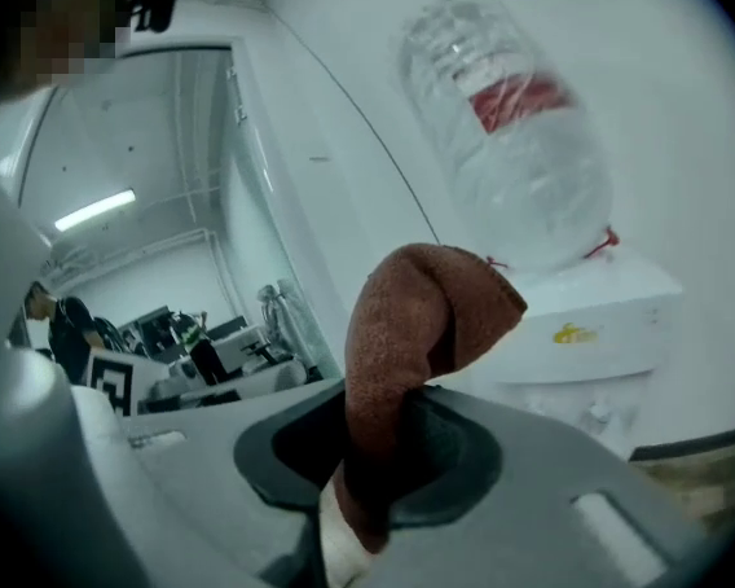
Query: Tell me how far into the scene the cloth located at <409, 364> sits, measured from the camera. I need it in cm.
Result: ~9.0 centimeters
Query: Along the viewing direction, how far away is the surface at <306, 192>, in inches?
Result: ~23.7 inches
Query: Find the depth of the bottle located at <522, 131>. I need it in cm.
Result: ~14.6 centimeters
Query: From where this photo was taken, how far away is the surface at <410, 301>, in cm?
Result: ~9.4 centimeters
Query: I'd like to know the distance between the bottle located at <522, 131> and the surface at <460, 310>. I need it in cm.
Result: ~24.2 centimeters
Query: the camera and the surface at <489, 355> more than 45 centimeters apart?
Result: No
